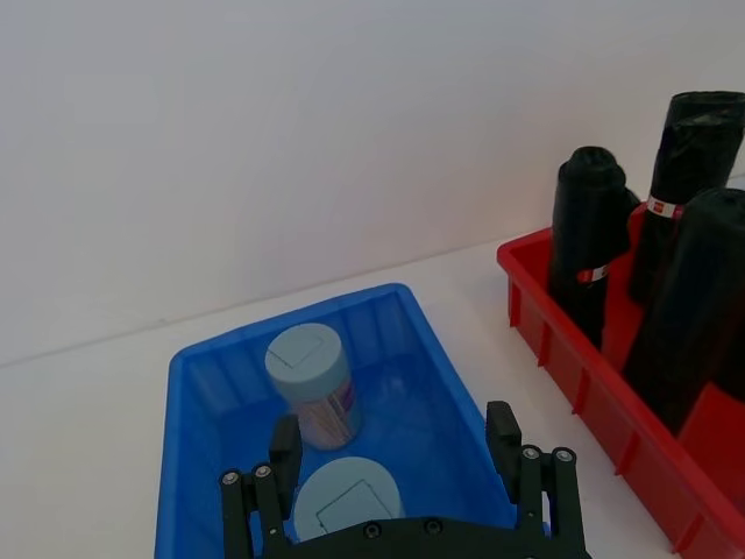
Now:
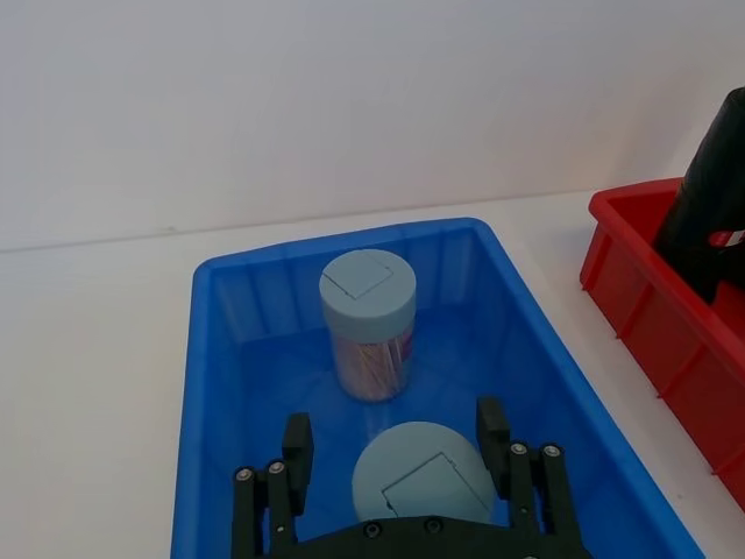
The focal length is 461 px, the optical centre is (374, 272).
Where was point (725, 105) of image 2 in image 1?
[559, 179]
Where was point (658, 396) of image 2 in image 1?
[573, 412]
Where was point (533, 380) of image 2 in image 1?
[450, 414]
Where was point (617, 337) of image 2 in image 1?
[539, 364]
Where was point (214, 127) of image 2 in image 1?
[182, 235]
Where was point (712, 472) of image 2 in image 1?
[616, 472]
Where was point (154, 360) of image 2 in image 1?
[149, 439]
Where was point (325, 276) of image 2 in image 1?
[270, 352]
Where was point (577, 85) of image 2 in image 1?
[482, 155]
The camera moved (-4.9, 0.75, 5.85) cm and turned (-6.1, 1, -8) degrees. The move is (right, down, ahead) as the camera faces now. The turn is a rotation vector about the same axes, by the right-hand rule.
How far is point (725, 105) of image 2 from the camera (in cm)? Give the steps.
In image 1: (559, 179)
Lens distortion: small
Corrected for the turn = (559, 179) rotated by (6.1, -1, 8) degrees = (569, 155)
Disparity in x = 569 - 725 = -156 px
Pixels from centre = 569 - 374 = 195 px
Depth = (focal length * move right - pixels from centre * move ahead) / disparity = (461 * (-4.9) - 195 * 5.85) / (-156) = (-2258.9 - 1140.75) / (-156) = -3399.65 / (-156) = 21.8 cm
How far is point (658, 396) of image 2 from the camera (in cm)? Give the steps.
In image 1: (573, 412)
Lens distortion: small
Corrected for the turn = (573, 412) rotated by (6.1, -1, 8) degrees = (541, 384)
Disparity in x = 541 - 658 = -117 px
Pixels from centre = 541 - 374 = 167 px
Depth = (focal length * move right - pixels from centre * move ahead) / disparity = (461 * (-4.9) - 167 * 5.85) / (-117) = (-2258.9 - 976.95) / (-117) = -3235.85 / (-117) = 27.7 cm
